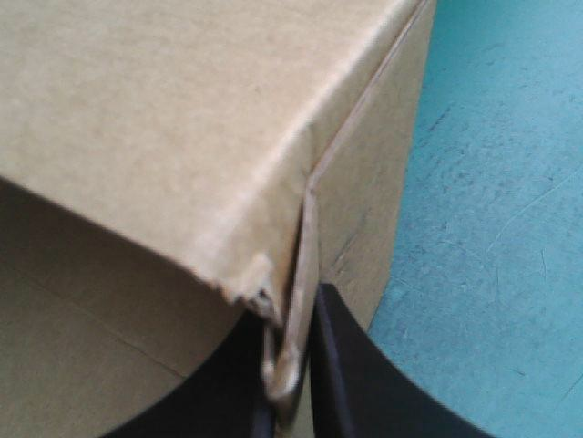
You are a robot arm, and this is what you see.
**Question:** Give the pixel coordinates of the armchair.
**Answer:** not in this picture

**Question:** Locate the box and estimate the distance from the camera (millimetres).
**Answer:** (163, 109), 96 mm

